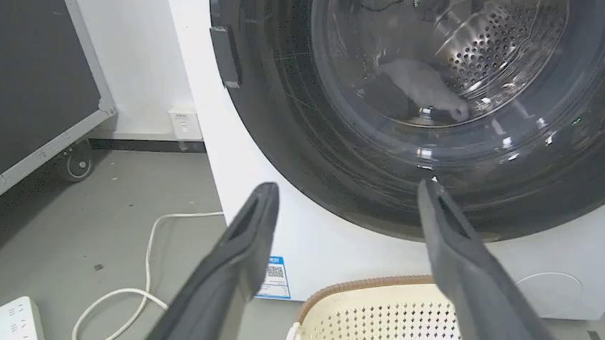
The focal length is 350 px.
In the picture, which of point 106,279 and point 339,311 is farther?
point 106,279

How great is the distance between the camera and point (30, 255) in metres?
0.895

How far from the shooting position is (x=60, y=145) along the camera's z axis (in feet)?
3.329

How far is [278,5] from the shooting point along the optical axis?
1.166ft

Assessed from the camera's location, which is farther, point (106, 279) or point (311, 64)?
point (106, 279)

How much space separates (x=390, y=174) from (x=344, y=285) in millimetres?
182

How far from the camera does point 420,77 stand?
40.8 centimetres

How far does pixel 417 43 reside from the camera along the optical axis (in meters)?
0.390

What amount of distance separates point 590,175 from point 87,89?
48.18 inches

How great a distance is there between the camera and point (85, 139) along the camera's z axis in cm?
117.0

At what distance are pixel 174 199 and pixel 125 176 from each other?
0.249 meters

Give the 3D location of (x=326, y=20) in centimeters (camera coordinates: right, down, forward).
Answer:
(2.7, -16.2, 38.0)

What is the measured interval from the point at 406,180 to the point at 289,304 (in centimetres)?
37.5

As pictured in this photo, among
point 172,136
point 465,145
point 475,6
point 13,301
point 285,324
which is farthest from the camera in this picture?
point 172,136

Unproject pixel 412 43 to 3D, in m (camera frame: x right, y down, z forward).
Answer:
(0.127, -0.146, 0.391)

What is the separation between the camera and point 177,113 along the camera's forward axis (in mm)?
1128

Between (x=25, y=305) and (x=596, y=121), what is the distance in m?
0.973

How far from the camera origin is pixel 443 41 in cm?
38.1

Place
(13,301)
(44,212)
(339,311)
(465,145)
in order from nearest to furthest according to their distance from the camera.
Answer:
(465,145) < (339,311) < (13,301) < (44,212)

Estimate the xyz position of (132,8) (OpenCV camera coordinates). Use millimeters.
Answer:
(-454, -435, 1005)

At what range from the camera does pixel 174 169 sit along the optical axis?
1153 mm

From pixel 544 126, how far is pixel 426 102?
0.138m

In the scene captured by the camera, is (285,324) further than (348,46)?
Yes
